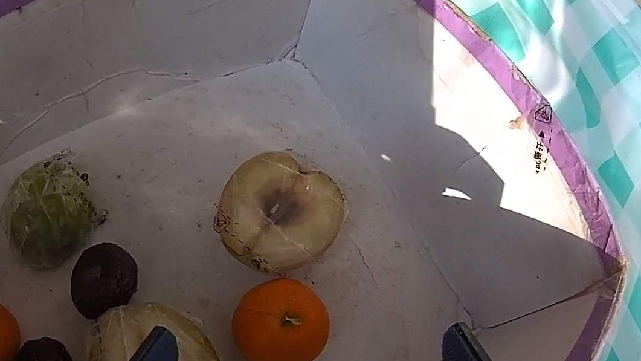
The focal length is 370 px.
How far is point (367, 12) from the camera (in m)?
0.19
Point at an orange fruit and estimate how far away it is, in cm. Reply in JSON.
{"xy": [281, 323], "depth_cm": 15.8}
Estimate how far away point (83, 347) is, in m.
0.17
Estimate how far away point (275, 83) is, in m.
0.26
